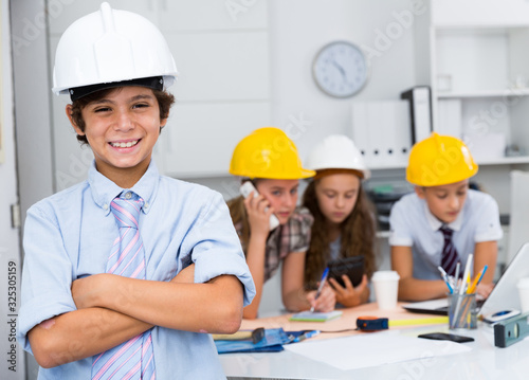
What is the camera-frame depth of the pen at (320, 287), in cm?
219.7
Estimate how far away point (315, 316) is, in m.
2.13
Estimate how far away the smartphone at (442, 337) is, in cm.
174.1
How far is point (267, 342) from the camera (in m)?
1.69
